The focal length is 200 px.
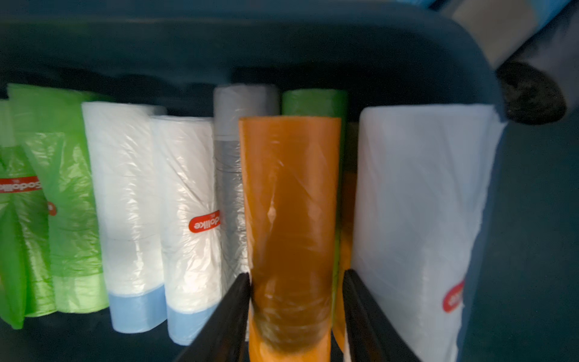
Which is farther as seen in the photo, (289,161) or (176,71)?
(176,71)

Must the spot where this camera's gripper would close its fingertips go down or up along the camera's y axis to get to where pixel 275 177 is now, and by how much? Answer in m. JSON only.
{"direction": "up", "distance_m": 0.049}

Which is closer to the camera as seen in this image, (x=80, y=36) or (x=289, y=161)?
(x=289, y=161)

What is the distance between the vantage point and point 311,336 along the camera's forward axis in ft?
0.283

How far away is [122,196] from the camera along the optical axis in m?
0.126

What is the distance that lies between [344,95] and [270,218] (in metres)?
0.080

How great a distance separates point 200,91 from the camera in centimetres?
15.0

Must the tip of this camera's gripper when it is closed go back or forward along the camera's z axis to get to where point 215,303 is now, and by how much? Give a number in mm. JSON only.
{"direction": "forward", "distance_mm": 46}

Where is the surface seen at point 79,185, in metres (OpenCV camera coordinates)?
(-0.136, 0.008, 0.131)

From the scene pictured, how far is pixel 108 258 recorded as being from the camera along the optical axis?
134 mm

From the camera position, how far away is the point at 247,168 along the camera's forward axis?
0.081m

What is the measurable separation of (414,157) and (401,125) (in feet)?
0.037

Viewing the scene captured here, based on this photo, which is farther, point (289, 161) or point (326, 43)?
point (326, 43)

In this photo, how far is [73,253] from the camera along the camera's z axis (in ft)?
0.457

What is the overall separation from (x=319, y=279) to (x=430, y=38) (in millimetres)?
98

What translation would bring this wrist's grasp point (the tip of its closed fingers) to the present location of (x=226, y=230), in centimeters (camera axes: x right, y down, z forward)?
(-4.4, -1.7, 3.3)

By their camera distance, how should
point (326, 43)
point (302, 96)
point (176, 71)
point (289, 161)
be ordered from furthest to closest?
point (176, 71)
point (302, 96)
point (326, 43)
point (289, 161)

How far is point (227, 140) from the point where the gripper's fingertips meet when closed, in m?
0.084

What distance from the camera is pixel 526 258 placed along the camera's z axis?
16.3 cm

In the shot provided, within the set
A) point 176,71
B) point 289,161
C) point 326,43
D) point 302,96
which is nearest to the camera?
point 289,161

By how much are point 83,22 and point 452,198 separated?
16.5cm

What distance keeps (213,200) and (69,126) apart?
0.096 meters

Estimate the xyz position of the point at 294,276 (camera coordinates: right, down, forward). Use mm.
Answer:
(2, 38, 80)

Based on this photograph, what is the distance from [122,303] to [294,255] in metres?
0.140

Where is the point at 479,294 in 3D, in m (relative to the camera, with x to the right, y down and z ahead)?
(0.163, 0.097, 0.172)

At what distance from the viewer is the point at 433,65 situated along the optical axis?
0.087m

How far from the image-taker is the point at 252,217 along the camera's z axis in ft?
0.271
